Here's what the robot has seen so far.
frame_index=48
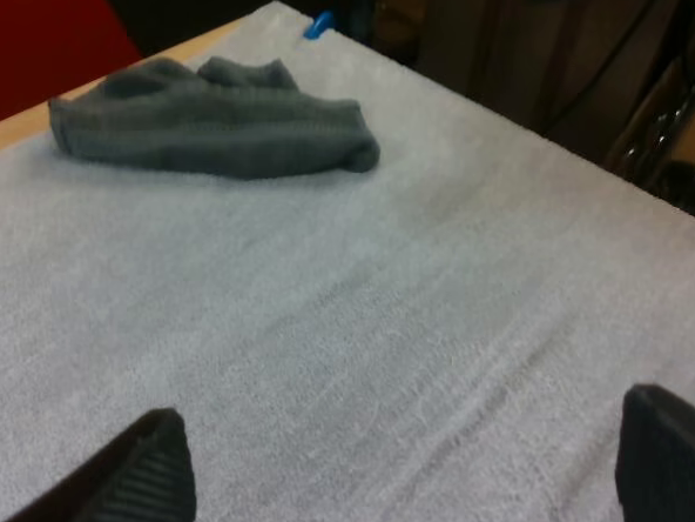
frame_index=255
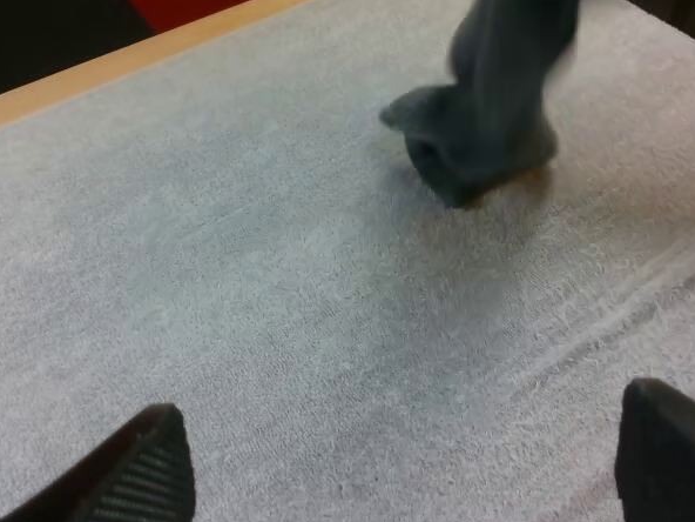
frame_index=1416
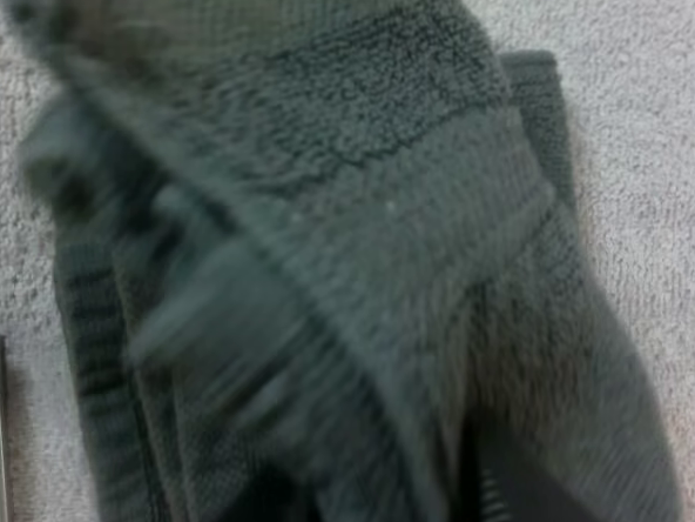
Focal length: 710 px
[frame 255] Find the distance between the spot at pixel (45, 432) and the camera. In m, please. 0.414m
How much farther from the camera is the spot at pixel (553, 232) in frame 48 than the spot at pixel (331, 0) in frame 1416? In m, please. 0.470m
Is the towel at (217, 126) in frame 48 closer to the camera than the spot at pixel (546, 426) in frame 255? no
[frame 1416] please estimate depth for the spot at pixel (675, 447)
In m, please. 0.224m
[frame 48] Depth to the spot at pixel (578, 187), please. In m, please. 0.639m
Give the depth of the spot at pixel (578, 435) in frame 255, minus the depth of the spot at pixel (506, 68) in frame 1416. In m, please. 0.253m
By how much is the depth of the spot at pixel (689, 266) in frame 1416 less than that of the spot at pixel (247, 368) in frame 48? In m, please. 0.249m
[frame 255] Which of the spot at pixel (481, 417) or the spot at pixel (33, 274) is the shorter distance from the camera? the spot at pixel (481, 417)
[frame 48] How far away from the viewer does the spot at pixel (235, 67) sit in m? 0.663m
